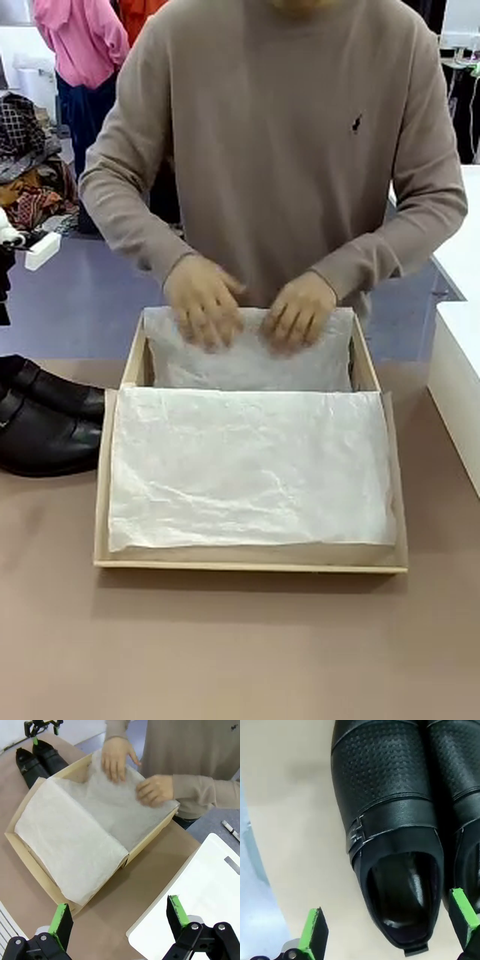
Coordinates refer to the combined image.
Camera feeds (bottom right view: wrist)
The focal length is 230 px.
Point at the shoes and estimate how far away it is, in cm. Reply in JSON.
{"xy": [381, 770], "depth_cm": 18.1}
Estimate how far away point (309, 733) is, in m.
0.228
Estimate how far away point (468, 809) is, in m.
0.174
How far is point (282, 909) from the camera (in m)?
0.287
